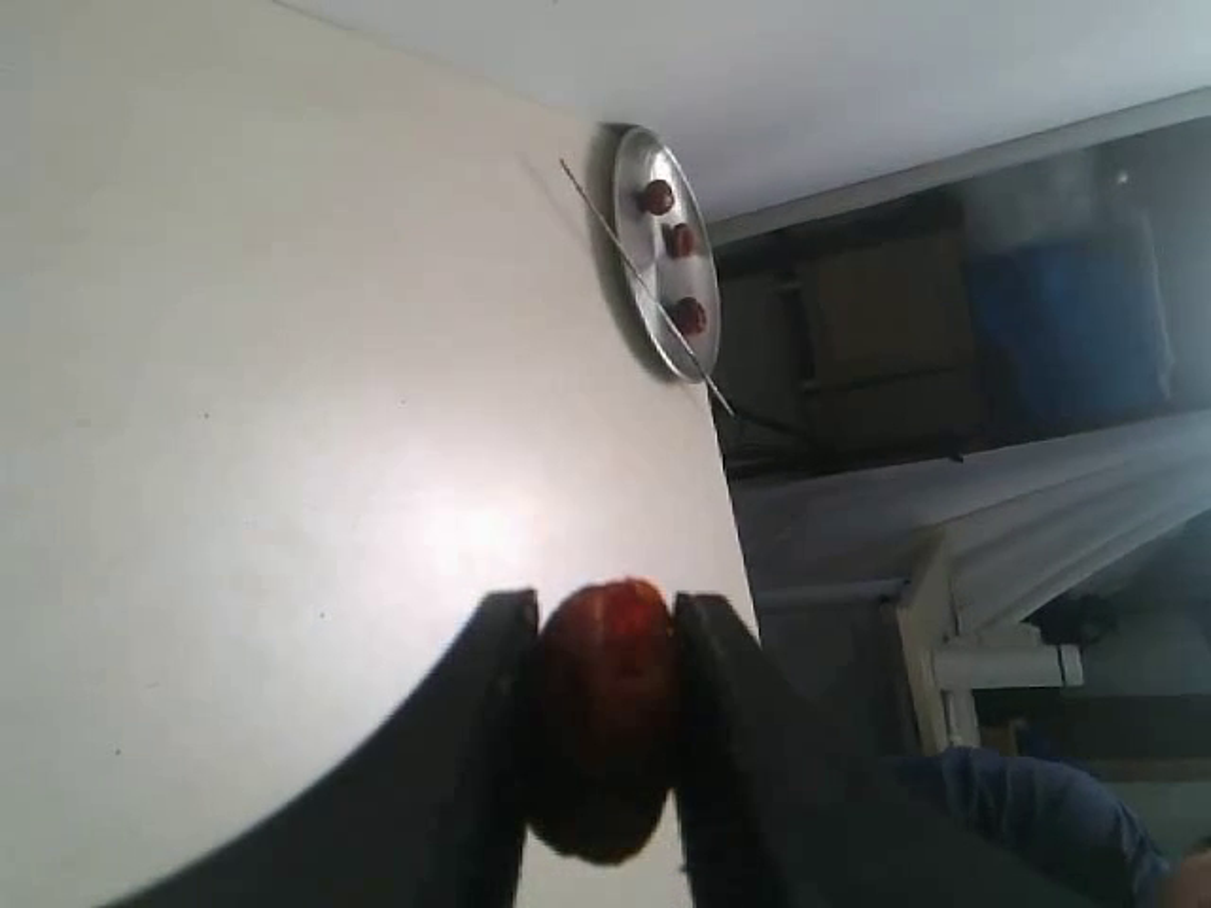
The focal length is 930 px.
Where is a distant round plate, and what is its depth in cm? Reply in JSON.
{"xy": [663, 284], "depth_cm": 74.8}
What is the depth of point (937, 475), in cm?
209.4
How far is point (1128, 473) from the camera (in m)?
1.922
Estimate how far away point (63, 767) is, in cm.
25.4
